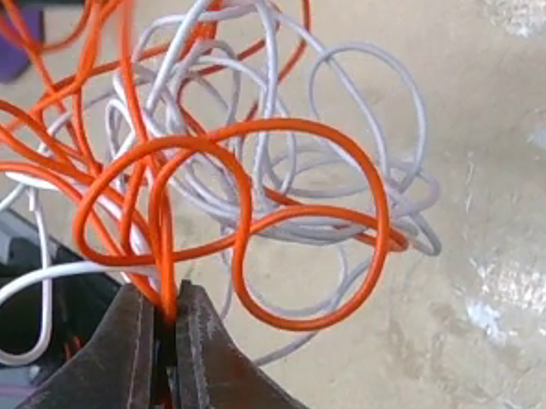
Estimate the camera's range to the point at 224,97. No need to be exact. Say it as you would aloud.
thirty-nine centimetres
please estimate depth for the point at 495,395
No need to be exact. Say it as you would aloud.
twenty-seven centimetres
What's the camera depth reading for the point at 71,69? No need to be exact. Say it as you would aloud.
fifty-two centimetres
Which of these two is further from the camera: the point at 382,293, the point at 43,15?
the point at 43,15
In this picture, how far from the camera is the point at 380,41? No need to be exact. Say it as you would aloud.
thirty-one centimetres
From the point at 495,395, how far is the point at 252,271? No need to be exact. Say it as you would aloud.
fourteen centimetres
